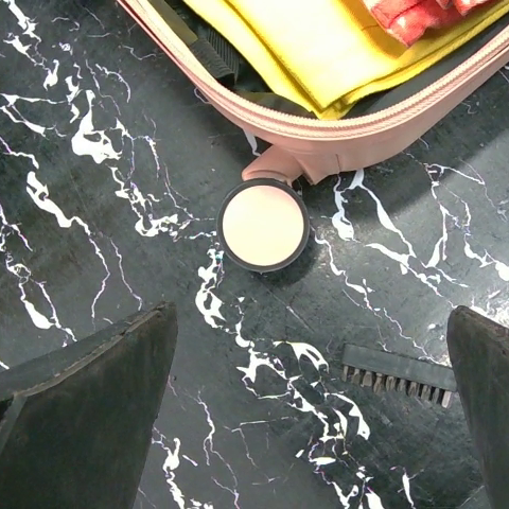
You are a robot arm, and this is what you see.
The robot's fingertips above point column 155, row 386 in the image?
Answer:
yes
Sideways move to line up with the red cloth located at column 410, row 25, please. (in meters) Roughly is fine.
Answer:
right 0.06 m
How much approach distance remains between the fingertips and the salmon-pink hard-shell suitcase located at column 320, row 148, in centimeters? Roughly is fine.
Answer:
~10 cm
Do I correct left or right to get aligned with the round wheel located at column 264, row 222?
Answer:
left
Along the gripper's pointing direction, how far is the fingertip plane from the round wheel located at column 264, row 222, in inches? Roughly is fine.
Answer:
~4 in
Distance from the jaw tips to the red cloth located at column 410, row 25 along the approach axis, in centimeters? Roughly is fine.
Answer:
~18 cm
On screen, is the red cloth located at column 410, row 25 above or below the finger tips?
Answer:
above
